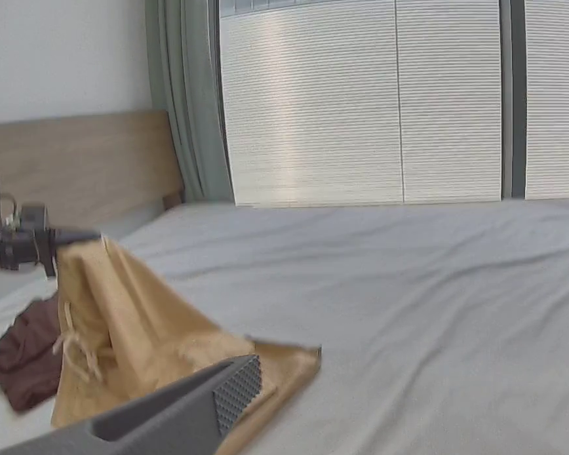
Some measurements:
Query: Can you tell if the spot at [304, 164] is more than 200 cm away from the camera?
Result: nope
Query: Say the depth of the spot at [547, 79]. In centimeters, please.
Result: around 103.6 cm
Query: Which is closest to the camera between the spot at [529, 11] and the spot at [197, 79]?
Result: the spot at [529, 11]
Query: Compare the depth of the spot at [259, 261] and the spot at [292, 445]. Which is farther?
Result: the spot at [259, 261]
Query: what is distance of the spot at [267, 277] to the camera
In centimeters, please.
Result: around 91.6 cm
Query: What's the spatial distance between the spot at [292, 445] and the spot at [547, 79] (centimeters)?
Result: around 153.2 cm
Query: In the actual world, the spot at [259, 261] is how far from the spot at [529, 11] (centimeters)?
Result: around 144.6 cm
